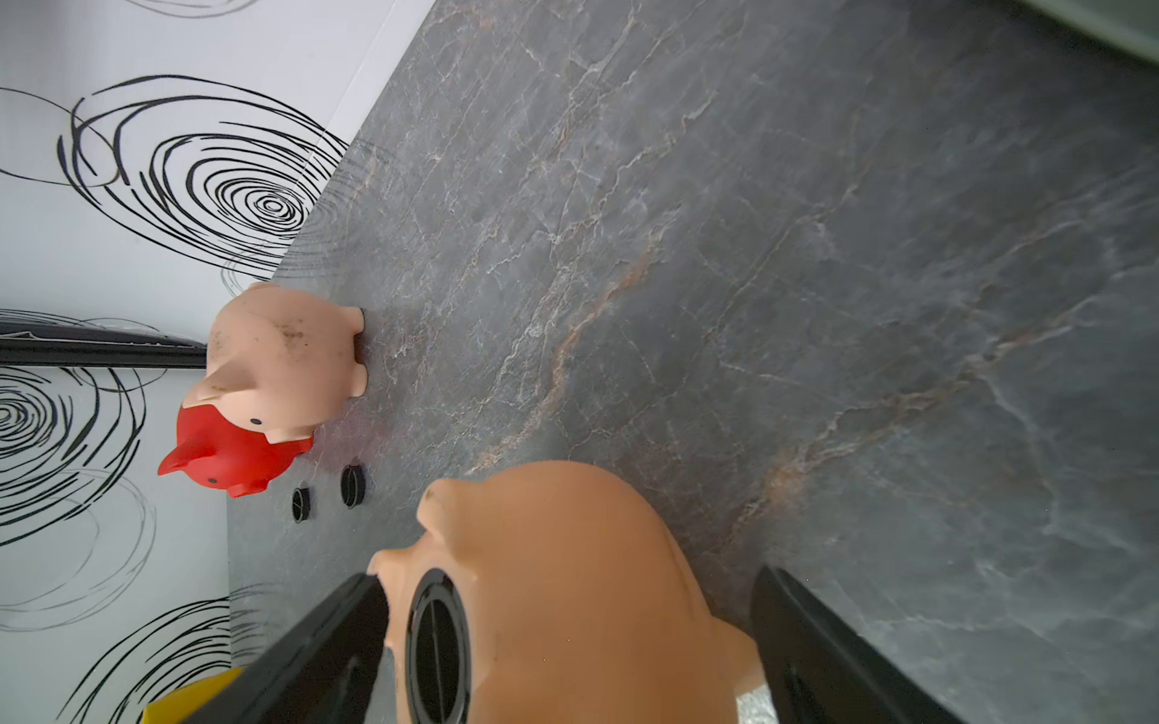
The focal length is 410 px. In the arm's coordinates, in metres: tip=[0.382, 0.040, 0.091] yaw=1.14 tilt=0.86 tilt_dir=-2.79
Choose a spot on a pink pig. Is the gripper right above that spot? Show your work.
Pink pig: pixel (284, 373)
Spot straight below the gripper: (717, 520)
Error right in the image ≈ -0.294 m
Error up in the image ≈ 0.062 m
Image right, in the arm's axes = (cos(yaw), sin(yaw)) = (cos(1.14), sin(1.14)) = (0.418, 0.909)
Image up, in the arm's axes = (-sin(yaw), cos(yaw)) = (-0.909, 0.418)
Move = error right · image right + error up · image up = -0.294 · (0.418, 0.909) + 0.062 · (-0.909, 0.418) = (-0.179, -0.241) m
Goal = tip + move = (0.382, 0.040) + (-0.179, -0.241) = (0.203, -0.201) m
Distance to move = √((-0.179)² + (-0.241)²) = 0.300 m
Lined up (within 0.02 m)? 0.300 ≥ 0.02, so no
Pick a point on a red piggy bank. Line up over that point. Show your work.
Red piggy bank: pixel (231, 461)
Spot straight below the gripper: (717, 520)
Error right in the image ≈ -0.427 m
Error up in the image ≈ -0.009 m (measured in the arm's xy plane; from this camera angle, the point appears above the landing spot)
Image right, in the arm's axes = (cos(yaw), sin(yaw)) = (cos(1.14), sin(1.14)) = (0.418, 0.909)
Image up, in the arm's axes = (-sin(yaw), cos(yaw)) = (-0.909, 0.418)
Move = error right · image right + error up · image up = -0.427 · (0.418, 0.909) + (-0.009) · (-0.909, 0.418) = (-0.170, -0.392) m
Goal = tip + move = (0.382, 0.040) + (-0.170, -0.392) = (0.212, -0.352) m
Distance to move = √((-0.170)² + (-0.392)²) = 0.427 m
Already lined up (within 0.02 m)? 0.427 ≥ 0.02, so no
